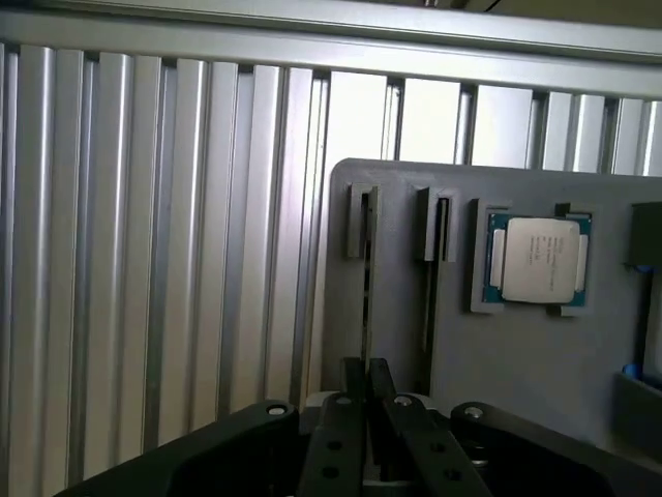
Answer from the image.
Estimate depth: the grey holder seen at (517,373). (Unit: centimeters) Roughly is fine. Number only.
22
Can you tell if point (188,182) is closer to the camera than point (450,198)?
no
Does the gap between the lens and point (570,101) exceed 14 centimetres?
yes
I'd like the distance from the camera to the CPU seen at (538,259). (Unit: centimeters) Roughly is fine. Number only.
20
Can you measure the grey holder seen at (517,373) to the CPU seen at (538,259) (centimeters)? Roughly is fine. Number only.
6
what's the real distance point (188,182) to point (121,214)
(Unit: centimeters) Roughly is fine. Number only.
4
How far is point (450,198) to point (570,101) (centimeters)? Roughly is fine. Number only.
10
What depth would a depth sensor at the camera report for point (567,92) (centimeters)? Roughly is fine. Number only.
22
